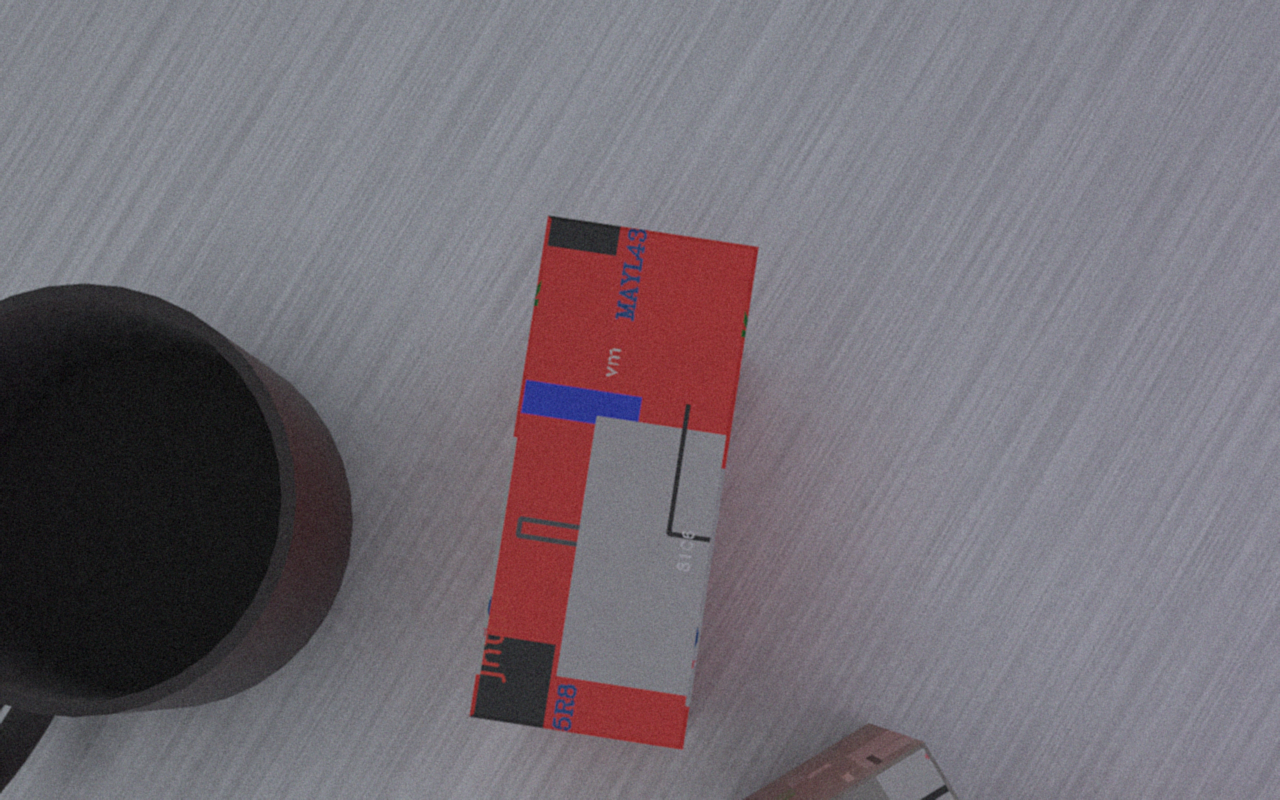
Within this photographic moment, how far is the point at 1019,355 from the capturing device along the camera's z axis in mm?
715

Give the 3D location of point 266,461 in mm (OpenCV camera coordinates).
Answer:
(-89, 15, 712)

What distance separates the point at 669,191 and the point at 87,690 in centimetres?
18.2

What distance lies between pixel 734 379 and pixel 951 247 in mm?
194

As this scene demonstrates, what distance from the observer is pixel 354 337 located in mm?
718

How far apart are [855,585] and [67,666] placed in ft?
0.62

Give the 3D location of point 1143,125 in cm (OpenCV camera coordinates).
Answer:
(12.2, -6.6, 72.0)

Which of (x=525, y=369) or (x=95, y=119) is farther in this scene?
(x=95, y=119)

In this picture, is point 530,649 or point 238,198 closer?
point 530,649

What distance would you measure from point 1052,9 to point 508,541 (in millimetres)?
255

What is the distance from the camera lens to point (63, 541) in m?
0.71

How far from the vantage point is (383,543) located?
714 millimetres

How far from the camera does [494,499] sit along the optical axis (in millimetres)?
714

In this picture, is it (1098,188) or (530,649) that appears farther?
(1098,188)

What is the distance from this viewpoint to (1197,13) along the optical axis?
722 millimetres

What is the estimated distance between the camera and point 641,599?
53.3 cm

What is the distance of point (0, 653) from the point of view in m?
0.66

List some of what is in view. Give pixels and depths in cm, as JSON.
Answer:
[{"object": "box", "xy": [614, 482], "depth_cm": 53.5}]
